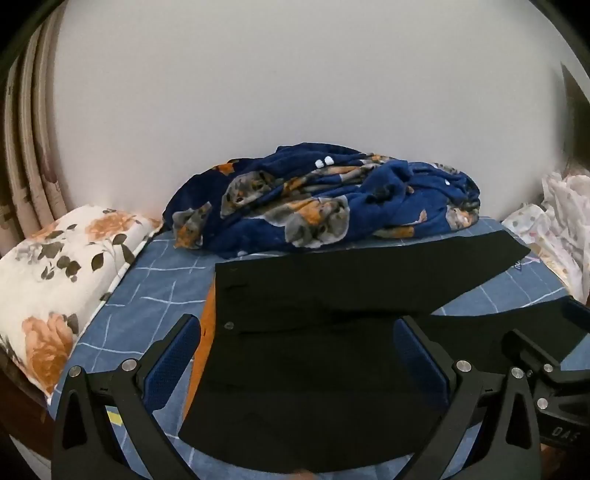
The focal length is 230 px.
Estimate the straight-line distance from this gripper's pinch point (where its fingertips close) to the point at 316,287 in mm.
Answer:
247

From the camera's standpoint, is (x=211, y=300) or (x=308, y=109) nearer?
(x=211, y=300)

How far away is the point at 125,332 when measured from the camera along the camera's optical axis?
12.34 inches

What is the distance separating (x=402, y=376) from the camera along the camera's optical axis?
0.764 ft

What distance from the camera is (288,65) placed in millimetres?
449

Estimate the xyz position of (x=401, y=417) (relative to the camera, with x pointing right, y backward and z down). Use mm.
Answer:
(124, -189, 195)

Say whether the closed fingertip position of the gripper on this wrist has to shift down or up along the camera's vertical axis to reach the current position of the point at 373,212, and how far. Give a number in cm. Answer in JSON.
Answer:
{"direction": "up", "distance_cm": 11.2}

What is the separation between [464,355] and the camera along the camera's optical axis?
0.766ft

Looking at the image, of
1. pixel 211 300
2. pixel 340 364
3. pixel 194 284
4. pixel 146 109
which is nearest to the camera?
pixel 340 364

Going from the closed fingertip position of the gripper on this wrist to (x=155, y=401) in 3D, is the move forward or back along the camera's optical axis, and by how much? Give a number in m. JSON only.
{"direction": "back", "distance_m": 0.073}

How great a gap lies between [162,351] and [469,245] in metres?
0.632

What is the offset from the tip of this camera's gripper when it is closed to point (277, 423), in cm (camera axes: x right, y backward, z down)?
(-2.0, -6.9, 16.0)

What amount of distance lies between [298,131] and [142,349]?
60.6 centimetres

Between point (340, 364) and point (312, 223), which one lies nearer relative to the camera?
point (340, 364)

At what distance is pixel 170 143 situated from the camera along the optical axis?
1.771 feet

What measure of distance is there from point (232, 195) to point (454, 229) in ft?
1.862

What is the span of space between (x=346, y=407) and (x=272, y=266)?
0.933 ft

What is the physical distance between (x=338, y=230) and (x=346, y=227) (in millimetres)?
18

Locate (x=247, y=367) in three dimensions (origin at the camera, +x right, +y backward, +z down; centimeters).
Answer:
(-6.1, -26.3, 15.3)

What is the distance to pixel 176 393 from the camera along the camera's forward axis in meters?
0.232

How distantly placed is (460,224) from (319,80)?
0.547m

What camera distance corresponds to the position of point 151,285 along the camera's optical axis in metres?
0.427

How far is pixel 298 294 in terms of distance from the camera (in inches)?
14.08

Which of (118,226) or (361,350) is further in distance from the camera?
(118,226)

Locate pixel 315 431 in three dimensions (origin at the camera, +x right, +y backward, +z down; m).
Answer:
(0.023, -0.190, 0.200)

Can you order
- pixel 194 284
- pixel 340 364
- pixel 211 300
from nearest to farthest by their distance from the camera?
pixel 340 364
pixel 211 300
pixel 194 284

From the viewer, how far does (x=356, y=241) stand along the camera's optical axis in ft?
1.659
